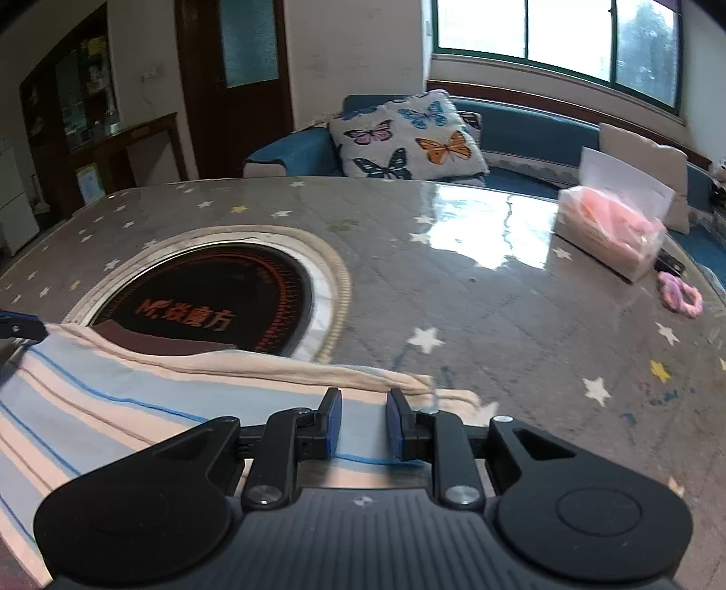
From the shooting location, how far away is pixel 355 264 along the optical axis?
30.4 cm

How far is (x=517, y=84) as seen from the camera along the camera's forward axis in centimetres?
171.8

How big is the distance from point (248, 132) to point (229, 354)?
2419mm

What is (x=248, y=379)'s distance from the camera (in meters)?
0.201

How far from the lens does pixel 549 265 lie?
29.7 cm

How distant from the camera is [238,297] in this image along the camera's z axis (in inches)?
11.09

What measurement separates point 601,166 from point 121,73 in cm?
320.6

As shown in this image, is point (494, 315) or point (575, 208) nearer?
point (494, 315)

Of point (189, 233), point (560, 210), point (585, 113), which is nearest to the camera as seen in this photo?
point (560, 210)

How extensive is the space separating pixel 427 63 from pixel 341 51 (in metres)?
0.512

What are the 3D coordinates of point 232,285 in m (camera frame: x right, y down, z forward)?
(-0.122, -0.027, 0.296)

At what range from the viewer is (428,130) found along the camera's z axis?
1.296m

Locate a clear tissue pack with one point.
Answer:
[613, 232]

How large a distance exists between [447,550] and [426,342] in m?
0.188

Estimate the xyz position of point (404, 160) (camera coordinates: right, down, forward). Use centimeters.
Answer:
(17.2, -64.3, 129.8)

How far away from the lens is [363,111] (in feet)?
4.614

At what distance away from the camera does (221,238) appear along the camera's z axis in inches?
14.48

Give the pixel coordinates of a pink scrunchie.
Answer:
(681, 295)

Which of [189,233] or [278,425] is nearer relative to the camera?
[278,425]
